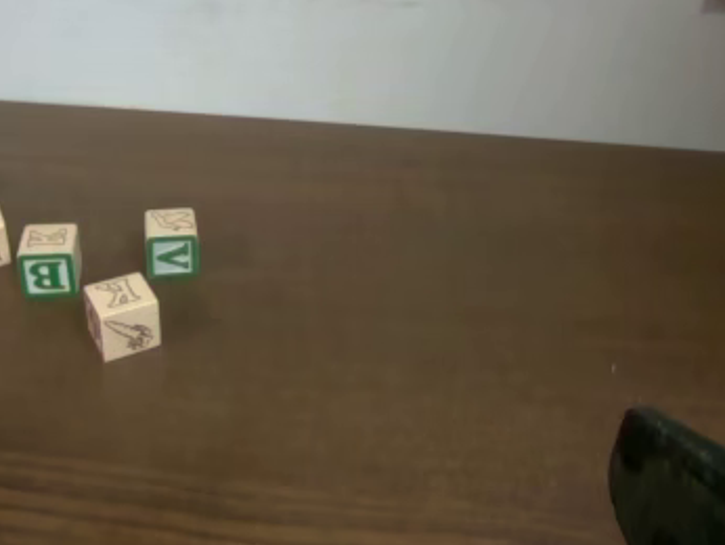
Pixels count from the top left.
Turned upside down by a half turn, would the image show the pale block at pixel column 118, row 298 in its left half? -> no
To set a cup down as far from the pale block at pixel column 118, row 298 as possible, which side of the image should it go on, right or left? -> right
